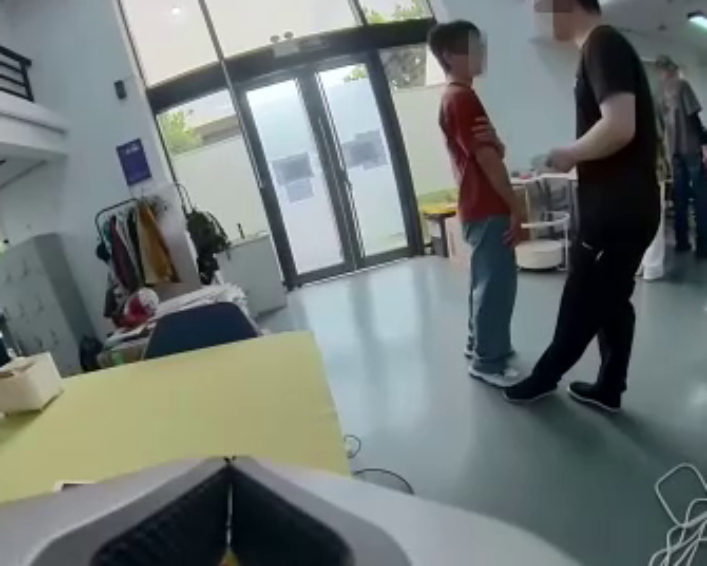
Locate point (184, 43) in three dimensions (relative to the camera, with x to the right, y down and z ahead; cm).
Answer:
(-164.2, -277.1, 279.3)

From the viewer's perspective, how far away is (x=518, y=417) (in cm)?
138.9

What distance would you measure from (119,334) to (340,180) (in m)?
2.791

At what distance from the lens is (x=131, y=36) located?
8.423 feet

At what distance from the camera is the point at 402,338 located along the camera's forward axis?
2.242 meters

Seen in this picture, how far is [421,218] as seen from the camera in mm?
3877

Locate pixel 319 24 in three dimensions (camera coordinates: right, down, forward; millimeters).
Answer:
(-166, -2916, 3163)

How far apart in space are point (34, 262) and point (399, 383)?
3580 millimetres

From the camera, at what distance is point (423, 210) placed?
3.767 metres

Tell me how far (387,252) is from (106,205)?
3.242 metres

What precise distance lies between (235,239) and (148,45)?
2532mm

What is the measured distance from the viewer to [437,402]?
1590mm

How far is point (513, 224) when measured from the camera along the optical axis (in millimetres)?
1426

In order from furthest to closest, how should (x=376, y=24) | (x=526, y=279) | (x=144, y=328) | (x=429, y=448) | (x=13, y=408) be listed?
(x=376, y=24) → (x=526, y=279) → (x=144, y=328) → (x=429, y=448) → (x=13, y=408)

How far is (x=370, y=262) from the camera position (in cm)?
386.7

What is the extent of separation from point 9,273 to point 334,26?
4605 mm

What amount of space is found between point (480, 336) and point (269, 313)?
6.872 ft

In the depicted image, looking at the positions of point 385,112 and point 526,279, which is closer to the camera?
point 526,279

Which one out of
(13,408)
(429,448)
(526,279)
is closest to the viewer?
(13,408)

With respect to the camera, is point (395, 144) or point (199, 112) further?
point (395, 144)

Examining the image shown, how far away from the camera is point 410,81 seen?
3580 mm

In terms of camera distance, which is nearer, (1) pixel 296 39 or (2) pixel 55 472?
(2) pixel 55 472

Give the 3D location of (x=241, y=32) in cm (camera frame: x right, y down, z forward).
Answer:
(-101.0, -282.6, 294.5)
